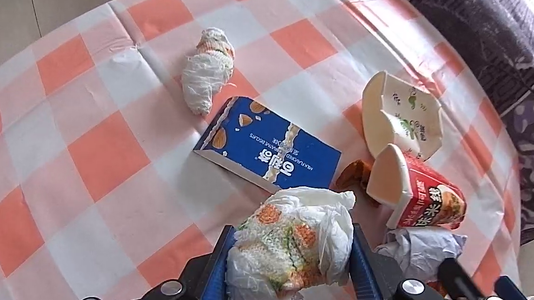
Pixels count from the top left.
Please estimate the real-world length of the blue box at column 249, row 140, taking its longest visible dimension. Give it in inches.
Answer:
Roughly 4.0 in
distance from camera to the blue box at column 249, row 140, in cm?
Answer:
Roughly 21.0 cm
